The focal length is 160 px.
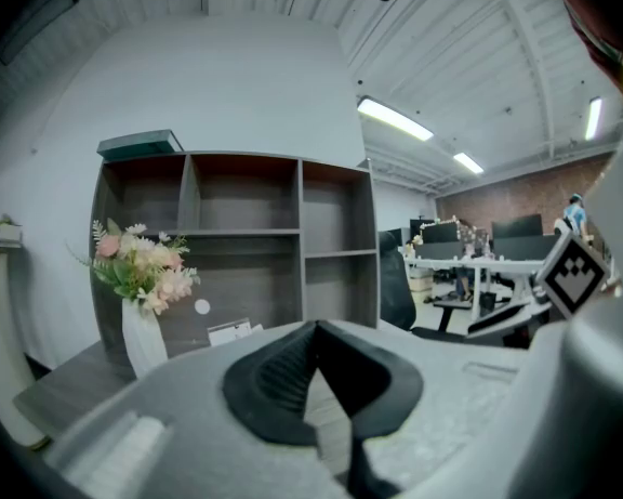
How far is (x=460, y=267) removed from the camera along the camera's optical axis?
6.443 ft

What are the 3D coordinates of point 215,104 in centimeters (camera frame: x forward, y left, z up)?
(43.8, 36.7, 55.3)

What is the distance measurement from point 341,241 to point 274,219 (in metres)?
0.256

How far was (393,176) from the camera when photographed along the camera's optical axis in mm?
3456

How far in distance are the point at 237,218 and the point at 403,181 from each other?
4.276 meters

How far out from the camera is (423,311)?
2.098 m

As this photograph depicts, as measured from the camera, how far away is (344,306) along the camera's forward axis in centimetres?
60.2

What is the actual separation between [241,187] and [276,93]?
1.509 feet

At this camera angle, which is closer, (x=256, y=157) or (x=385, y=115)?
(x=256, y=157)

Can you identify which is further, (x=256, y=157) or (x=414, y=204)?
(x=414, y=204)

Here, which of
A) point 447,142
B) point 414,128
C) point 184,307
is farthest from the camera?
point 447,142

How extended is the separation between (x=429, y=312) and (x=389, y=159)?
271.8 cm

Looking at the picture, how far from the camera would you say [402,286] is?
0.998 meters

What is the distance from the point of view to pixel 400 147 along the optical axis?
2437mm

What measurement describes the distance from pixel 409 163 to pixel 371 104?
2191 millimetres

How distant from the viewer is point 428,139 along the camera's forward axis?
1997 mm

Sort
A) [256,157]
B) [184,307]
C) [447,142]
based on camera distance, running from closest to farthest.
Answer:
[256,157], [184,307], [447,142]

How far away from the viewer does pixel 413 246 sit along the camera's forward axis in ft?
8.168

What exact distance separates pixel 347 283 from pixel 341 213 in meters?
0.264

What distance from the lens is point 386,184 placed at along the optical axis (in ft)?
12.135

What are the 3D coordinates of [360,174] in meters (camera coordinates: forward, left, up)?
(0.518, -0.170, 0.256)

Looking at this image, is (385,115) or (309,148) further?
(385,115)

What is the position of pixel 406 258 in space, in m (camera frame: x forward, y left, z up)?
(2.565, -1.608, -0.158)
